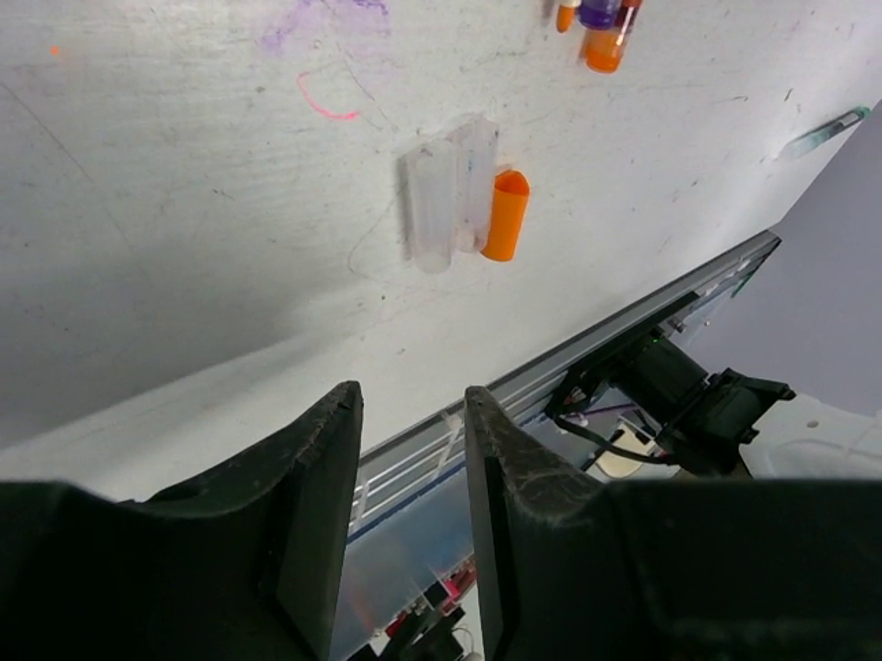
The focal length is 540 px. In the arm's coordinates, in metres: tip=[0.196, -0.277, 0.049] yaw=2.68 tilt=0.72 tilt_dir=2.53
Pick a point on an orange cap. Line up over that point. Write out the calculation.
Orange cap: pixel (513, 186)
Where the gripper would land: (336, 316)
Gap right in the image ~ 0.064 m
Gap up in the image ~ 0.020 m
Image right, in the arm's axes = (cos(yaw), sin(yaw)) = (cos(2.68), sin(2.68)) = (-0.895, 0.445)
Image up, in the arm's axes = (-sin(yaw), cos(yaw)) = (-0.445, -0.895)
Move = gap right * image right + gap up * image up = 0.064 * (-0.895, 0.445) + 0.020 * (-0.445, -0.895) = (-0.066, 0.011) m
New position = tip + move = (0.196, -0.277) + (-0.066, 0.011) = (0.130, -0.266) m
Distance to move = sqrt((-0.066)**2 + 0.011**2) = 0.067 m
Lined up before moving (within 0.02 m)? 0.067 >= 0.02, so no
